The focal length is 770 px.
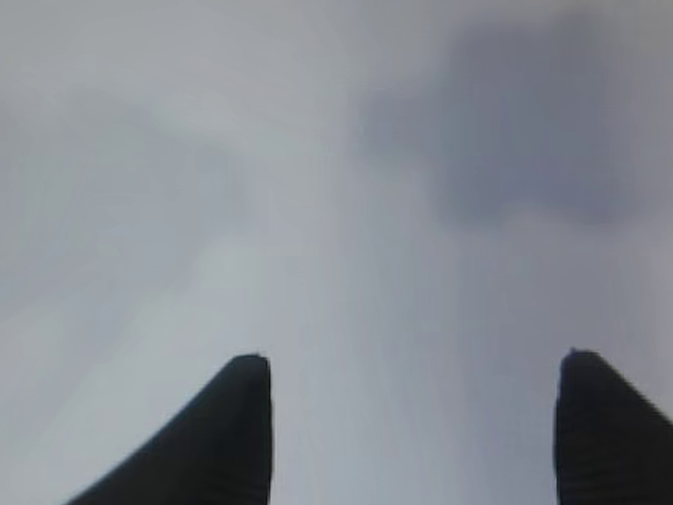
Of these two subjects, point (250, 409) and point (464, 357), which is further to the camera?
point (464, 357)

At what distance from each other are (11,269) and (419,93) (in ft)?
0.454

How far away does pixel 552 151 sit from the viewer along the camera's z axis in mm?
247

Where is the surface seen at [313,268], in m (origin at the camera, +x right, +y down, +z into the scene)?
(-0.007, 0.005, 0.249)

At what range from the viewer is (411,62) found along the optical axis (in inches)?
9.70

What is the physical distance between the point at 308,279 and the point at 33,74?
10.7 cm

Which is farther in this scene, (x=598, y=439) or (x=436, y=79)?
(x=436, y=79)

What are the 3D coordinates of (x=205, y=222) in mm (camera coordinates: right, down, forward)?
(-41, -10, 249)

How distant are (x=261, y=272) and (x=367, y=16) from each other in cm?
8.9

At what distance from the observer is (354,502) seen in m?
0.252

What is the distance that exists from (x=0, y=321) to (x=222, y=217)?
7.4cm

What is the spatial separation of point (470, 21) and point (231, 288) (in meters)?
0.116

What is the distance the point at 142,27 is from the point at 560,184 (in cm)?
14.3

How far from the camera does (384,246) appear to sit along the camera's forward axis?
24.9 cm

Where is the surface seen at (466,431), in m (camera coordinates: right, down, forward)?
(0.042, 0.057, 0.250)

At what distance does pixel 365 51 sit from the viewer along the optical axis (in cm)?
24.7

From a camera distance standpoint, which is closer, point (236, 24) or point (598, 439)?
point (598, 439)

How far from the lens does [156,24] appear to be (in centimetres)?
24.7

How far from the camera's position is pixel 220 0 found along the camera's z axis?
247mm

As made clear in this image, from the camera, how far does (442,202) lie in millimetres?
248

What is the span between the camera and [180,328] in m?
0.251
